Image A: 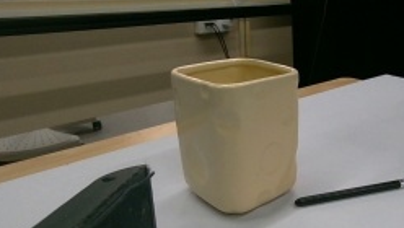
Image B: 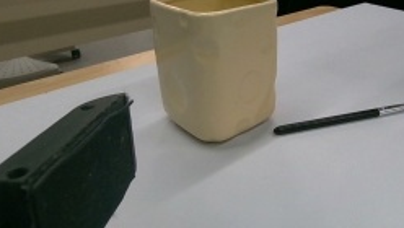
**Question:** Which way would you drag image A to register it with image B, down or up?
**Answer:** Up.

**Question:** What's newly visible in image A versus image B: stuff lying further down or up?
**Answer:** Up.

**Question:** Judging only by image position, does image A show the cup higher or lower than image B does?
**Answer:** Lower.

